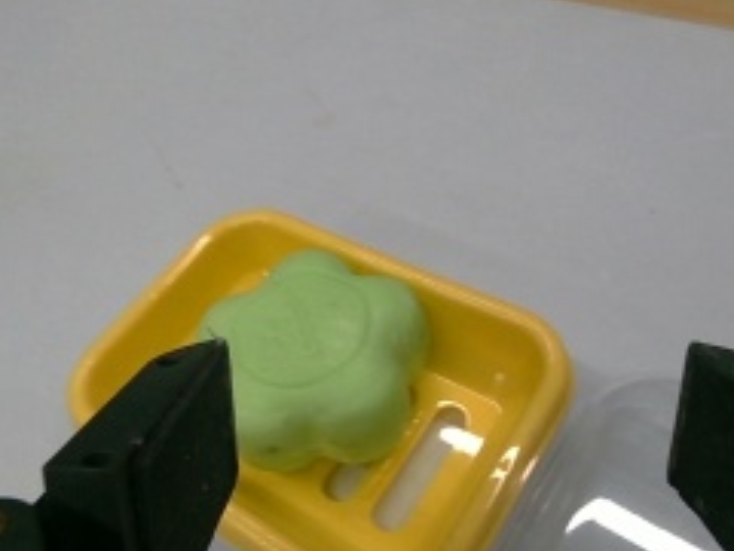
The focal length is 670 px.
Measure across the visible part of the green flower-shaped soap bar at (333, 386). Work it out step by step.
Actual size ≈ 6.4 cm
Edges: (289, 255), (360, 467)
Size in pixels = √((360 − 289)² + (467 − 255)²) = 224 px
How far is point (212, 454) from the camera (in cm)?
8.7
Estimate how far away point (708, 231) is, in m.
0.237
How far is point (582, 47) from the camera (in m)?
0.306
